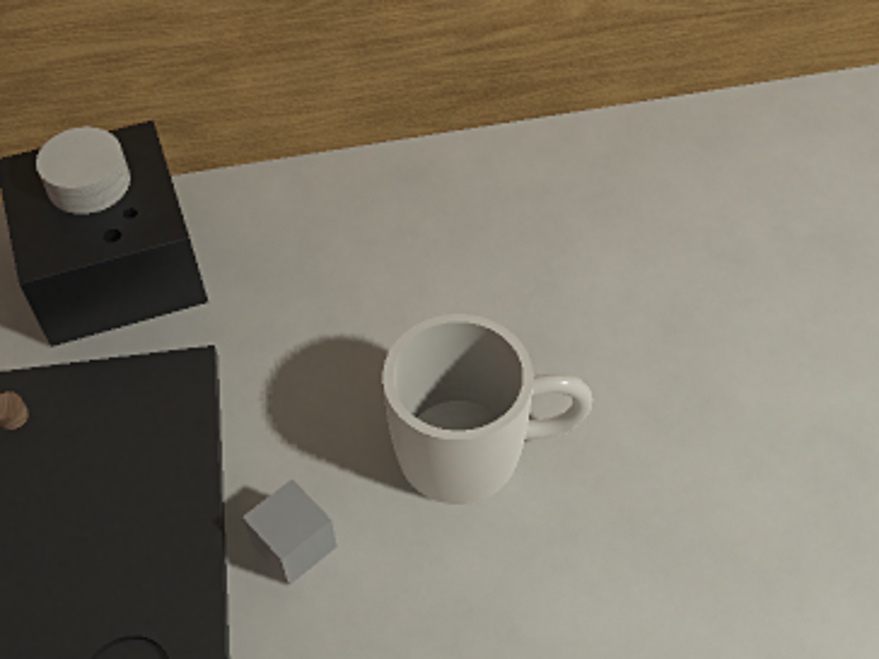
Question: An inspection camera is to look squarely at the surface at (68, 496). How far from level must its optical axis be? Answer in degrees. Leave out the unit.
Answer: 90

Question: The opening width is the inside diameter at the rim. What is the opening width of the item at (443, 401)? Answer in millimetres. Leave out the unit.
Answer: 63

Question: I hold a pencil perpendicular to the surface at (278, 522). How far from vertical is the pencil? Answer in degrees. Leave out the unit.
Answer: 0

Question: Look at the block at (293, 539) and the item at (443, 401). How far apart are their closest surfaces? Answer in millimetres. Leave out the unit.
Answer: 48

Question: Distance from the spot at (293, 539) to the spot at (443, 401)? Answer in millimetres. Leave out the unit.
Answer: 120

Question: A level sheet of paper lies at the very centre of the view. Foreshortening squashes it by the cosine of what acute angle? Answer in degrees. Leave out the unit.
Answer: 36

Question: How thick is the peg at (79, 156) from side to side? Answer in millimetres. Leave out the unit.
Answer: 46

